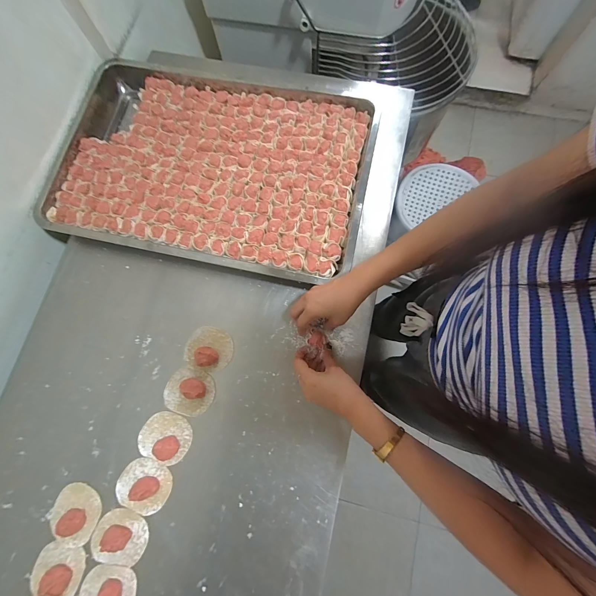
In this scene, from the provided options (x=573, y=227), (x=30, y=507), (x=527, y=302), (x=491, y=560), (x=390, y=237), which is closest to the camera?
(x=573, y=227)

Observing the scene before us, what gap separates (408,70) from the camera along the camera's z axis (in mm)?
730

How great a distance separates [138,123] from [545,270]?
0.713m

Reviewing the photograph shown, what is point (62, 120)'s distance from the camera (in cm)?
55.4

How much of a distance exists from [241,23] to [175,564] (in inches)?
45.87

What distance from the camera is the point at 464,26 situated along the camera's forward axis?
2.837 feet

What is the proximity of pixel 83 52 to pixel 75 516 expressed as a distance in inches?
32.91

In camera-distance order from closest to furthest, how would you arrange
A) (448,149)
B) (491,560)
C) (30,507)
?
(491,560), (30,507), (448,149)

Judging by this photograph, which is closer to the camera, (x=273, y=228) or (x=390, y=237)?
(x=273, y=228)

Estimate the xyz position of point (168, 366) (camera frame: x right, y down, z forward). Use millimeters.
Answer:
(-226, 121, 500)

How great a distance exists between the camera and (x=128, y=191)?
548mm

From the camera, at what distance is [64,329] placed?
1.695 ft

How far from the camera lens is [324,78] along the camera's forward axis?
0.623m

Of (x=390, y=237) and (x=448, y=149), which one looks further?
(x=448, y=149)

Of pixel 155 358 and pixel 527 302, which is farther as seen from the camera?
pixel 155 358

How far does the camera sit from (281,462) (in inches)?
18.02

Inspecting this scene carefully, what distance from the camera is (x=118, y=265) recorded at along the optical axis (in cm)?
54.7

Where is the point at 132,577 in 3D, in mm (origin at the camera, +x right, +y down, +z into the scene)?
(-250, 422, 431)

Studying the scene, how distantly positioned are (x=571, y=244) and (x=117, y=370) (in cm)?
60.5

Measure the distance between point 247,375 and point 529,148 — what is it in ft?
5.887

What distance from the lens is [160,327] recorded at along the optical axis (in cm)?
51.6

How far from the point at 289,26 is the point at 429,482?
0.999 m

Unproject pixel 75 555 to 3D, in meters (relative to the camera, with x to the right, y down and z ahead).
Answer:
(-0.343, 0.397, 0.440)
